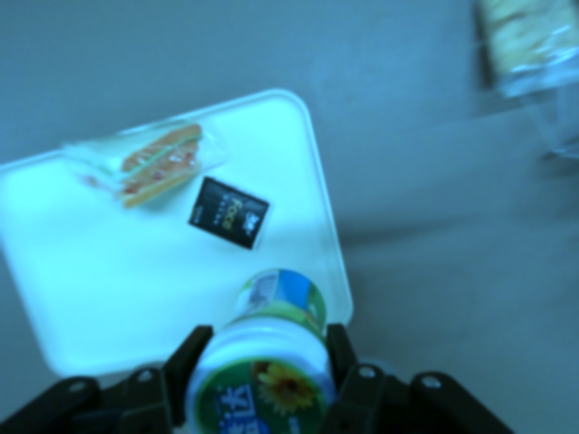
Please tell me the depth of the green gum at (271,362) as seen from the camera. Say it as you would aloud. eleven centimetres
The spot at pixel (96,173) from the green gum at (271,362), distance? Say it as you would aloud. twenty-five centimetres
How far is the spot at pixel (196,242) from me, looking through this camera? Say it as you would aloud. forty centimetres
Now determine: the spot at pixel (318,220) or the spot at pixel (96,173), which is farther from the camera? the spot at pixel (318,220)
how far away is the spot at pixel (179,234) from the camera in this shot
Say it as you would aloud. forty centimetres
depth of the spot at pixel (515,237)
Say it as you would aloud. thirty-six centimetres
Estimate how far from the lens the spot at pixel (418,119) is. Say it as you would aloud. thirty-five centimetres
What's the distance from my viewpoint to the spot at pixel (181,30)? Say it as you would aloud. thirty-six centimetres
